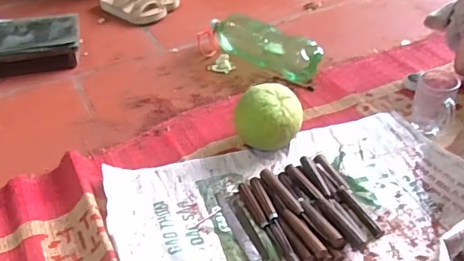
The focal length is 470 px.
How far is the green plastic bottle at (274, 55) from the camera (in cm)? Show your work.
Edge pixels: (211, 25), (318, 69)
Real span ≈ 29.4 cm
Span in pixels = √((318 - 211)² + (69 - 25)²) = 116 px
Distance = focal length · real span / span in pixels = 470 · 29.4 / 116 = 119.1 cm
